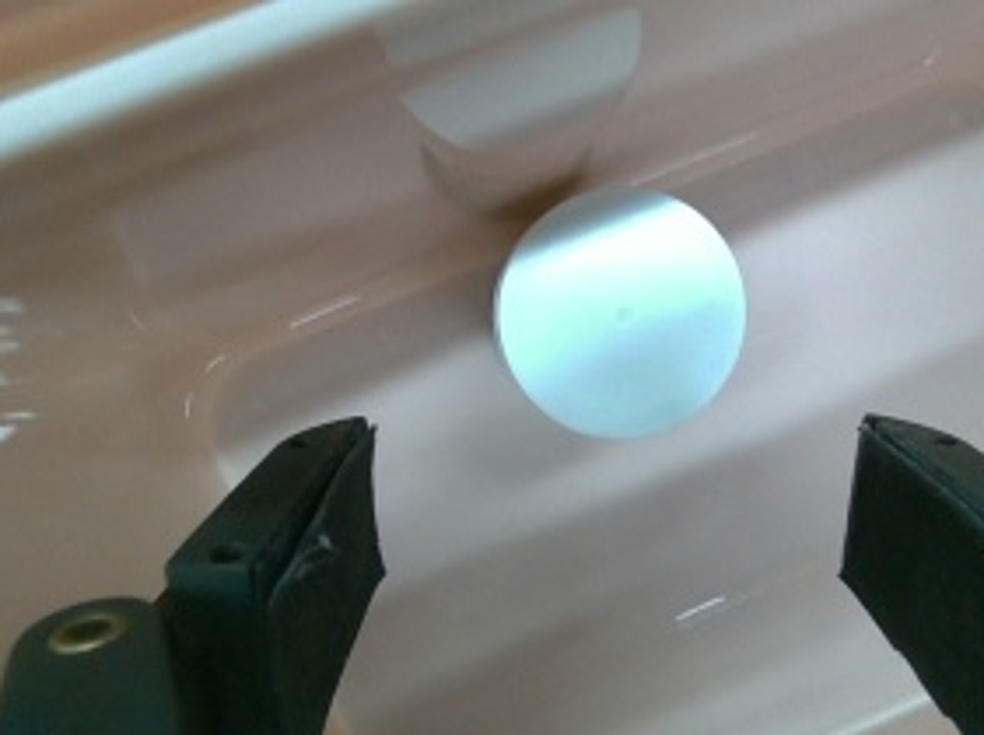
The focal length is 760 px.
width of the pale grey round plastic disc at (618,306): 4.0 cm
